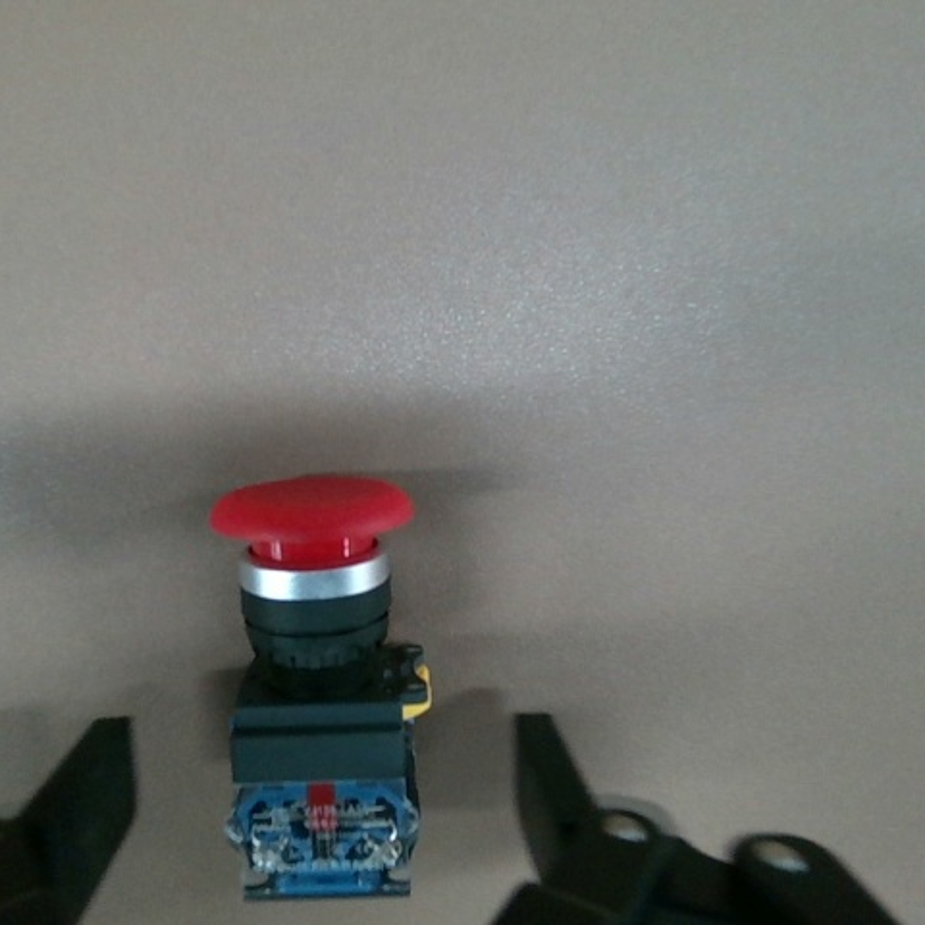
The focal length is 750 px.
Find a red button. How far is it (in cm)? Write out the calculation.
Pixel: (311, 521)
Endpoints: (215, 529), (411, 515)
Apparent size = √((411 - 215)² + (529 - 515)²) = 196 px
Physical size ≈ 4.0 cm
Depth = focal length × physical size / apparent size = 750 × 4.0 / 196 = 15.3 cm
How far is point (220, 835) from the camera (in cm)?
17.3
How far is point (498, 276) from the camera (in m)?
0.16
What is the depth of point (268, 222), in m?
0.16
